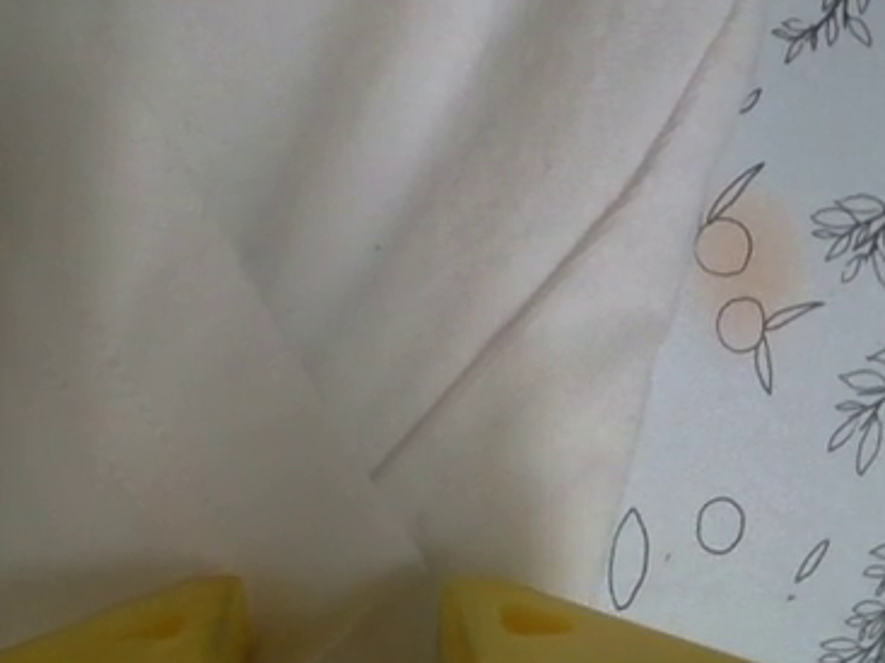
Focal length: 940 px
How far away does the cloth @ (182, 104) sit from the point where this was shot?
Answer: 10.6 centimeters.
The cloth @ (182, 104) is on the left or the right of the end effector?
Answer: Left.
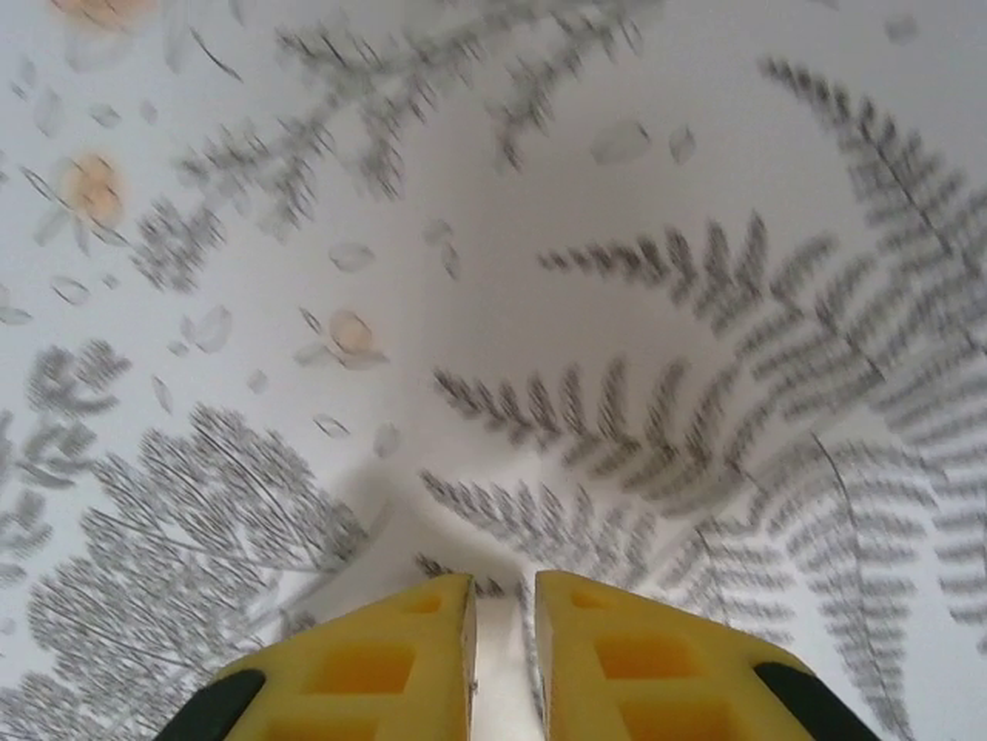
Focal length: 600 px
How far away does the cloth @ (392, 294) sit from the point where this was shot?
Answer: 11.0 centimeters.
The cloth @ (392, 294) is on the left or the right of the end effector?
Answer: Left.
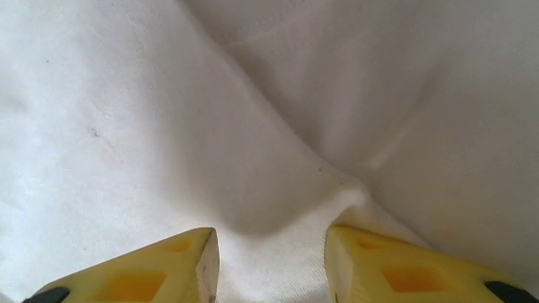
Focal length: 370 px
How far away does the cloth @ (323, 48) sit from the point where this was shot?
Answer: 7.6 centimeters.
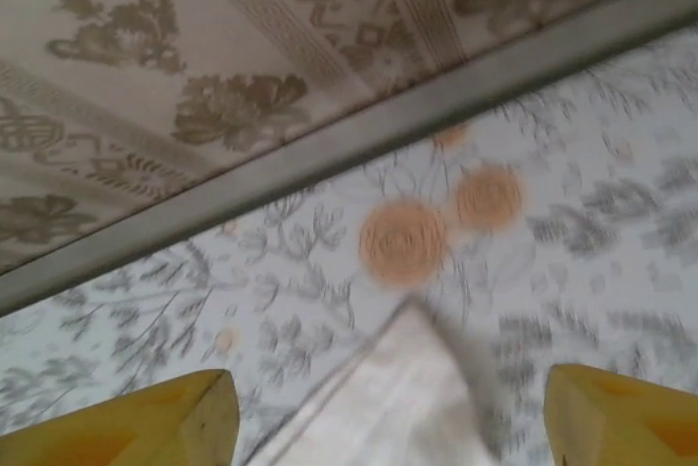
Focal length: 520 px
How far away does the cloth @ (385, 438) sit from the point where this was shot?
Answer: 20.9 centimeters.
